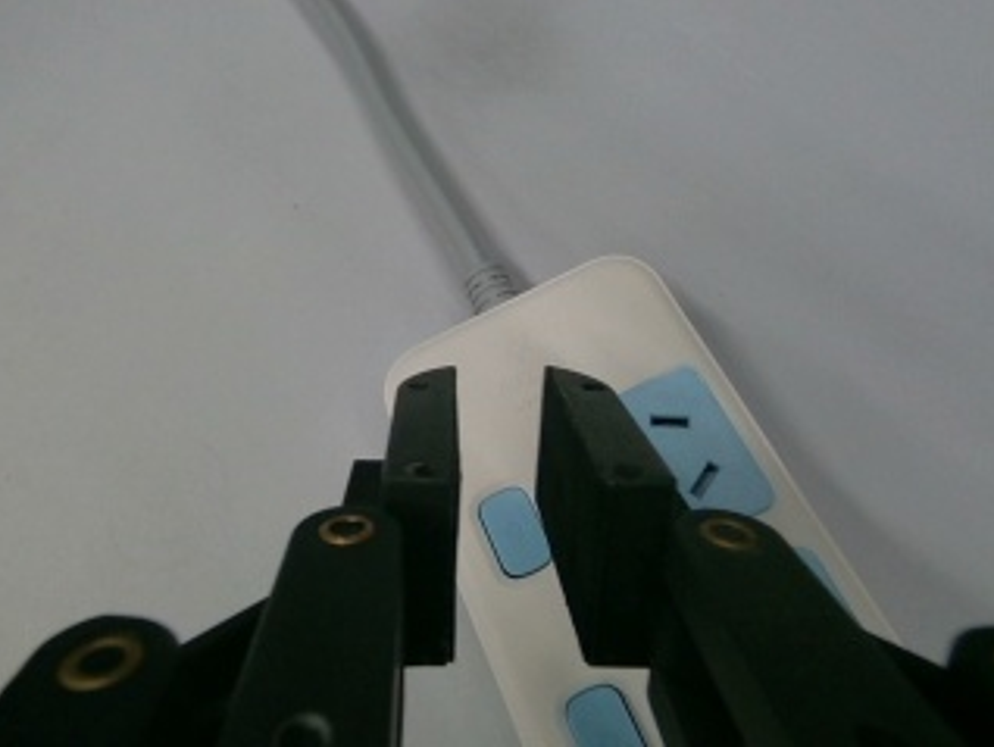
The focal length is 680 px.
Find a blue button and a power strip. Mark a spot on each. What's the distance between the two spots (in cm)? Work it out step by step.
Blue button: pixel (507, 514), depth ≈ 14.3 cm
Power strip: pixel (598, 323), depth ≈ 15.3 cm
Difference in the image plane ≈ 4.6 cm
Depth difference = 15.3 - 14.3 = 1.0 cm
Straight-line distance = √(difference in the image plane² + depth difference²) = √(4.6² + 1.0²) = 4.7 cm
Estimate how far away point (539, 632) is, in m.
0.133
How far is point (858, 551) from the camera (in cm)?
14.9
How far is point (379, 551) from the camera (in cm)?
6.7
